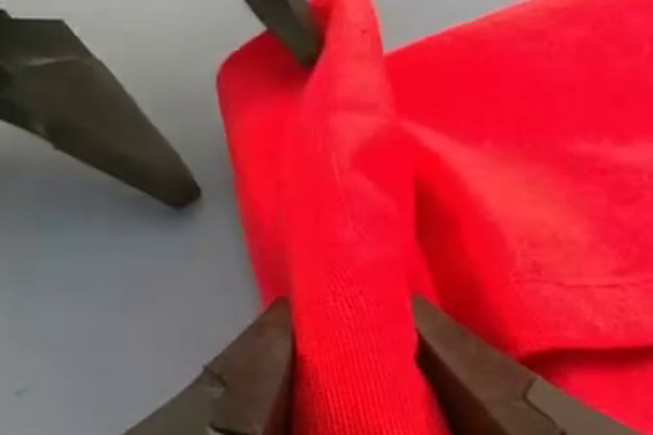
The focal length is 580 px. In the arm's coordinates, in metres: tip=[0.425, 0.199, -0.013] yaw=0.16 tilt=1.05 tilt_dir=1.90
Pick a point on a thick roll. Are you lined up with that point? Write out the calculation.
Thick roll: pixel (332, 183)
Going straight down, the gripper lands at: (353, 317)
Offset right in the picture ~ 0.002 m
Offset up in the picture ~ 0.014 m
Picture right, in the arm's axes = (cos(yaw), sin(yaw)) = (cos(0.16), sin(0.16)) = (0.987, 0.159)
Picture up, in the arm's axes = (-sin(yaw), cos(yaw)) = (-0.159, 0.987)
Move = offset right * picture right + offset up * picture up = 0.002 * (0.987, 0.159) + 0.014 * (-0.159, 0.987) = (0.000, 0.014) m
New position = tip + move = (0.425, 0.199) + (0.000, 0.014) = (0.425, 0.213) m
Distance to move = sqrt(0.000**2 + 0.014**2) = 0.014 m
Lined up (within 0.02 m)? 0.014 < 0.02, so yes
